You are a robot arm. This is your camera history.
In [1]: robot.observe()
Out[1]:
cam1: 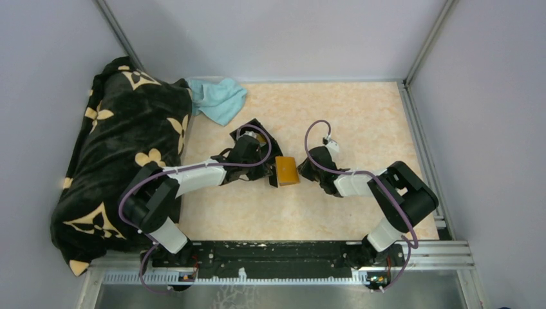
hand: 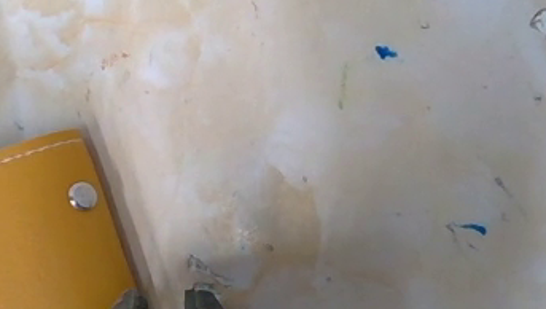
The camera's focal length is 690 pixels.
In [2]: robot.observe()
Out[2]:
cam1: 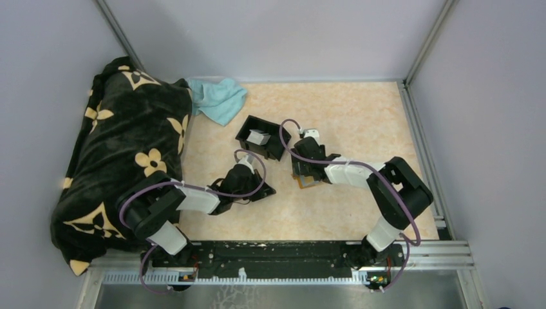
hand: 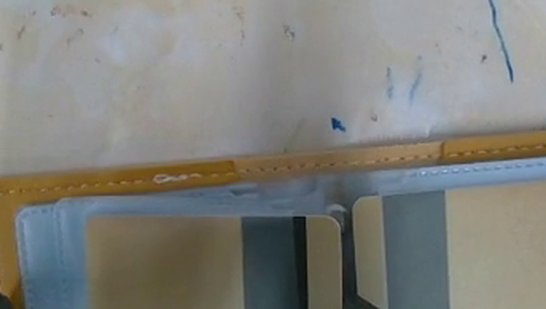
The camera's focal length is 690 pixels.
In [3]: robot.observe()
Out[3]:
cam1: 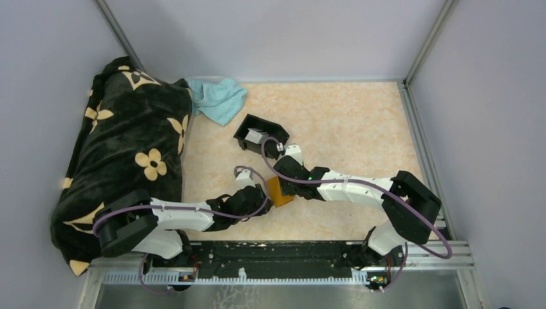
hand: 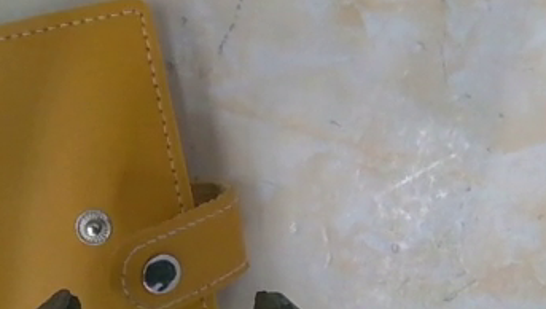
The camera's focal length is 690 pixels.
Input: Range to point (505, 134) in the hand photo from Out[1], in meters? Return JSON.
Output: {"value_m": 0.119}
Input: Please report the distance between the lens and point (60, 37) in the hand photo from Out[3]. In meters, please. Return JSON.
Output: {"value_m": 0.166}
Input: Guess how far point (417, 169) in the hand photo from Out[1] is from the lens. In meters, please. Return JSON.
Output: {"value_m": 0.126}
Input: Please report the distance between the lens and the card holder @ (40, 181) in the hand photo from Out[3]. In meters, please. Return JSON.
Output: {"value_m": 0.167}
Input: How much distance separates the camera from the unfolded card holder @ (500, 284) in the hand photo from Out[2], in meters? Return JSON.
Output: {"value_m": 0.157}
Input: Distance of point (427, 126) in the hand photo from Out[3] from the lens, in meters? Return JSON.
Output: {"value_m": 0.185}
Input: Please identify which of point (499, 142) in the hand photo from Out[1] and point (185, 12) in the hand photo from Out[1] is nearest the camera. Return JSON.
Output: {"value": "point (499, 142) in the hand photo from Out[1]"}
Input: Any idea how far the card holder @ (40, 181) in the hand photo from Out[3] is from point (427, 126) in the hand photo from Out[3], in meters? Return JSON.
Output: {"value_m": 0.100}
